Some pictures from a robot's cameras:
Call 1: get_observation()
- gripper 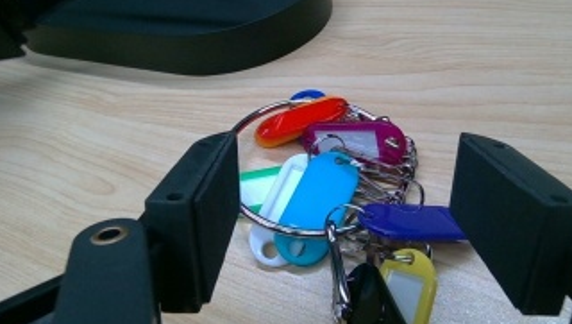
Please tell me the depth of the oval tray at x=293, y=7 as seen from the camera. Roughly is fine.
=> 239 mm
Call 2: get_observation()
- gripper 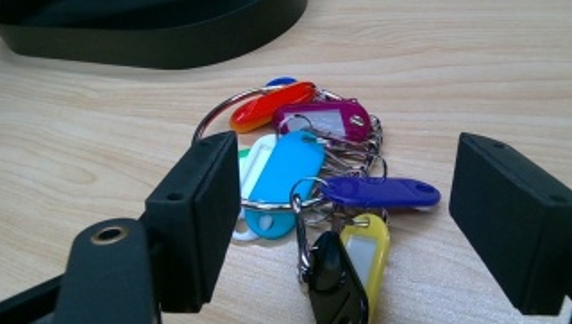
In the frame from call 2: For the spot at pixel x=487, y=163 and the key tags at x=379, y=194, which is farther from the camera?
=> The key tags at x=379, y=194
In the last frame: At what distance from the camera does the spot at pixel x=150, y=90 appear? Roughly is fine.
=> 255 mm
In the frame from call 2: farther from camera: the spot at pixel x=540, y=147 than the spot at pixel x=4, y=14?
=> No
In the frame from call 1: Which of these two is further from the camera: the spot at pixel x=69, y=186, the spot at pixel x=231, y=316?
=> The spot at pixel x=69, y=186
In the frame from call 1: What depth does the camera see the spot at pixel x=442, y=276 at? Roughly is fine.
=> 136 mm
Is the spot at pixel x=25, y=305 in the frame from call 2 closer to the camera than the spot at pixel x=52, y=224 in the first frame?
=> Yes
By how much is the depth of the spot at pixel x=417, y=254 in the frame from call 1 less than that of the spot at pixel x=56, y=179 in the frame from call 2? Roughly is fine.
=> 96 mm
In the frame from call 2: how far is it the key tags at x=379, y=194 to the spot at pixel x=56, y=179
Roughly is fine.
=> 171 mm
